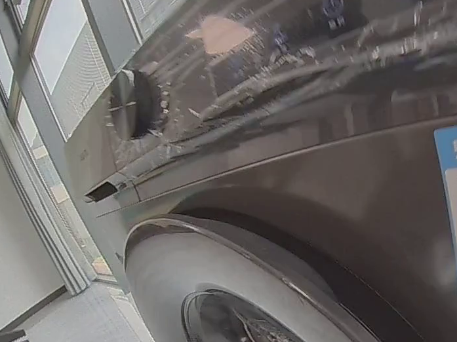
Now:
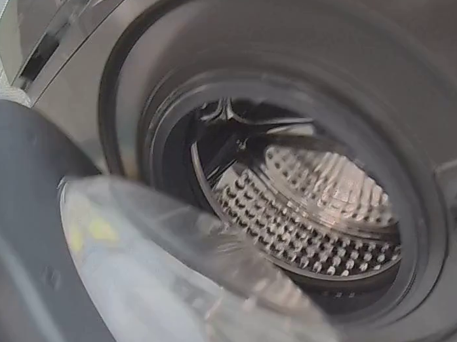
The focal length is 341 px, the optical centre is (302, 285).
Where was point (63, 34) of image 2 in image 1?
[117, 188]
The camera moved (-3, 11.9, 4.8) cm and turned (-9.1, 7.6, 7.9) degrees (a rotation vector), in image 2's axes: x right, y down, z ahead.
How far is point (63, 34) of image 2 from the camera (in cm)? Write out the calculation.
In image 1: (117, 188)
Lens distortion: too large to triangulate
Depth by eye ≈ 24.1 cm
